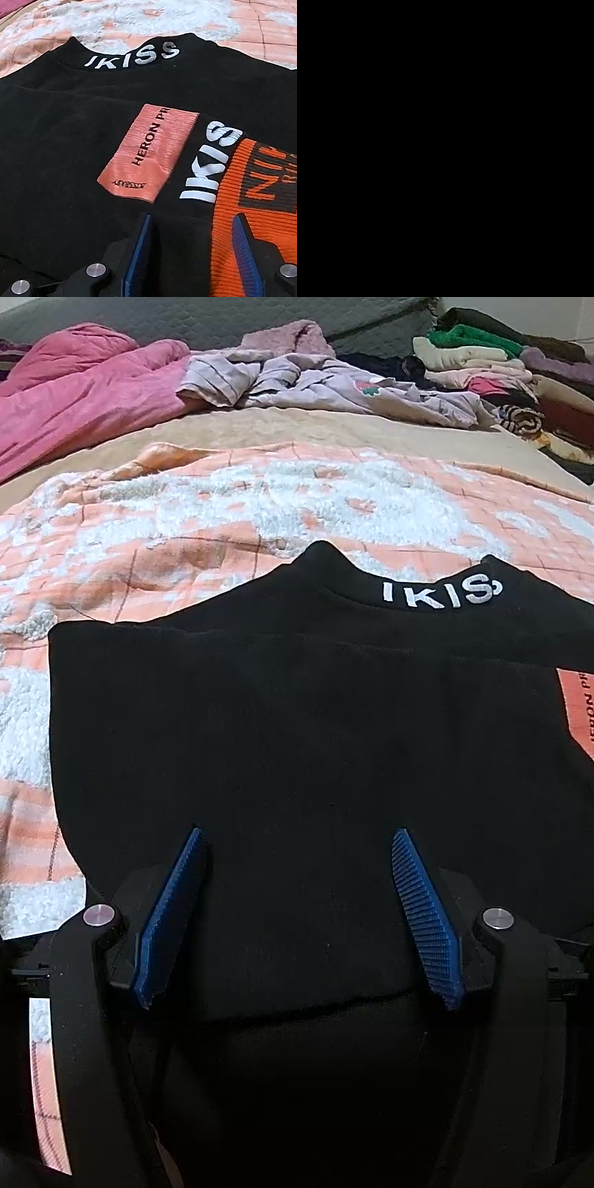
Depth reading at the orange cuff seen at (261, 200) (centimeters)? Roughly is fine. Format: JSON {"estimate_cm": 11}
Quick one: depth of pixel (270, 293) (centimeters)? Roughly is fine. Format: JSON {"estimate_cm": 6}
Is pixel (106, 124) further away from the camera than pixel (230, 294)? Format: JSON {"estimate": true}
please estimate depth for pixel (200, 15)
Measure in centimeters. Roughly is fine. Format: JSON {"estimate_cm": 31}
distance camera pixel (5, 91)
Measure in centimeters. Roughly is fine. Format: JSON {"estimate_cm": 23}
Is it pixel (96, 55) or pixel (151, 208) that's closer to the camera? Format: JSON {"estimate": "pixel (151, 208)"}
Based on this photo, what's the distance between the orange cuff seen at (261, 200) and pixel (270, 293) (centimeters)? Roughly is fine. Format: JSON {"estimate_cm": 6}
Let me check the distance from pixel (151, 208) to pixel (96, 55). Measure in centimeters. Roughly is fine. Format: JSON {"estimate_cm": 19}
